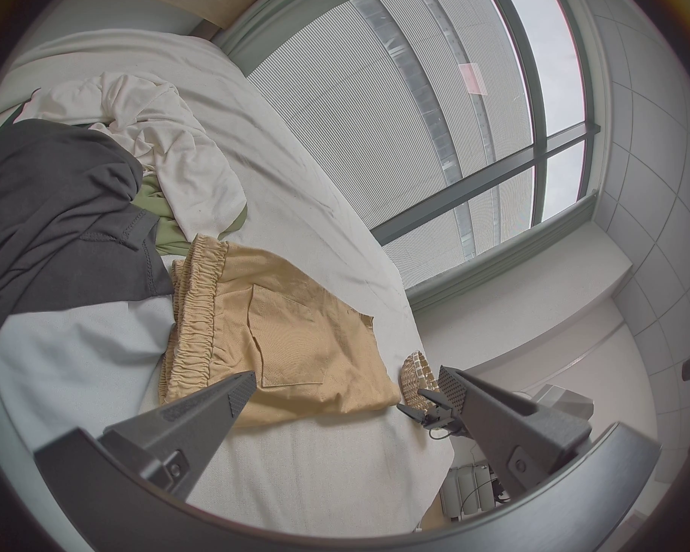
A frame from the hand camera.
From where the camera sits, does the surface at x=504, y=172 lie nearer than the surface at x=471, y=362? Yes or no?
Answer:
yes
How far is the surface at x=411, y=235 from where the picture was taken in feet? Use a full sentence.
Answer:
The scene depth at the surface at x=411, y=235 is 4.9 feet.
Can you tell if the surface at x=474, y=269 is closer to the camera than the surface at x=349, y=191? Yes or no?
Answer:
no
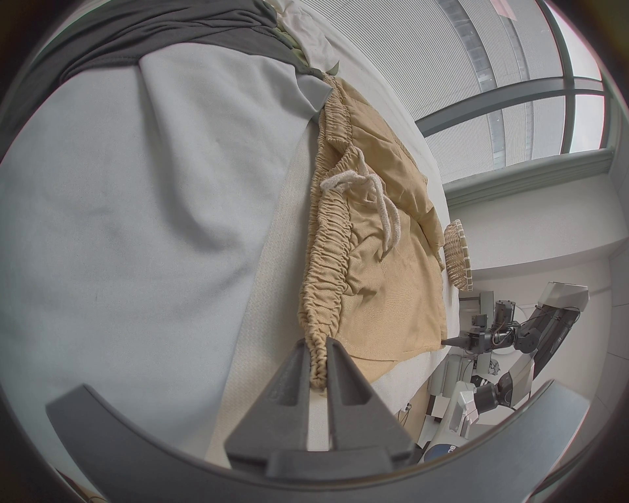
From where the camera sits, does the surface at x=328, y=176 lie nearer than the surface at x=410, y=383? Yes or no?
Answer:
yes
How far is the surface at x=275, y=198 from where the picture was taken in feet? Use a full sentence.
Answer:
The scene depth at the surface at x=275, y=198 is 0.4 feet.
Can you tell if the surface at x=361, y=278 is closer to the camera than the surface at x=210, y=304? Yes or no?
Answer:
no
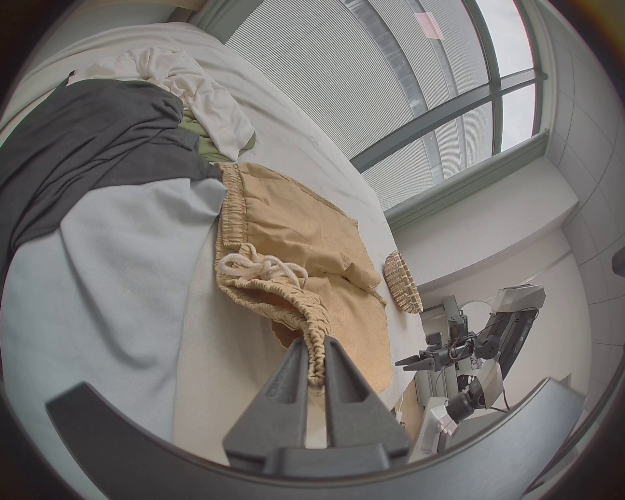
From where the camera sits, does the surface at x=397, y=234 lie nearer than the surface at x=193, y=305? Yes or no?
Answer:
no
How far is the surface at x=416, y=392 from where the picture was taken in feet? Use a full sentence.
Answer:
The scene depth at the surface at x=416, y=392 is 5.0 feet.
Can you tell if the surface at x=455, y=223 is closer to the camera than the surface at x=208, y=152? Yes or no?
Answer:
no
